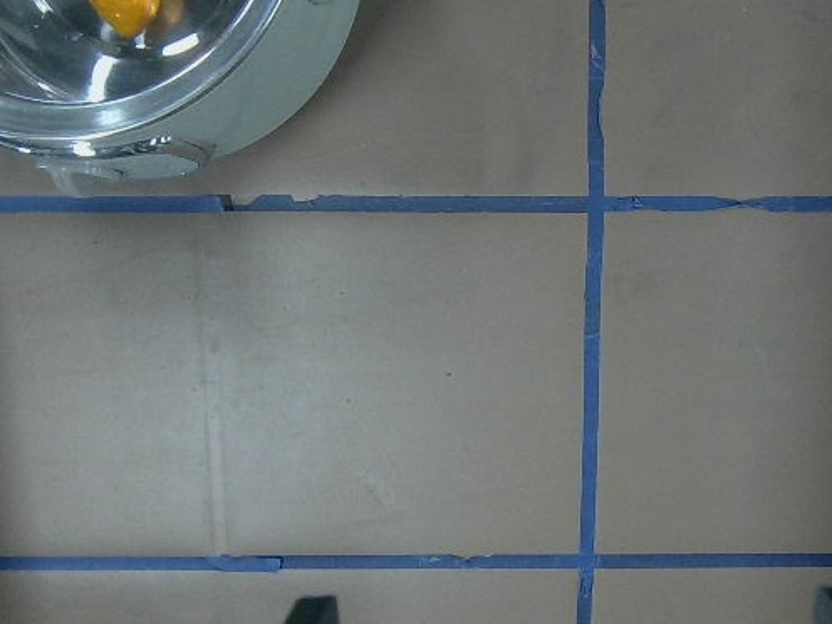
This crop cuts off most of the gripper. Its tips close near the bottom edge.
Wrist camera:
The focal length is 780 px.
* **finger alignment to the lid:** Left: 0.246m; up: 0.164m.
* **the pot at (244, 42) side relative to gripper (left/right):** Left.
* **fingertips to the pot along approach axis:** 0.196m.
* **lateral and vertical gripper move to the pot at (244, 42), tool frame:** Left: 0.131m; up: 0.167m.
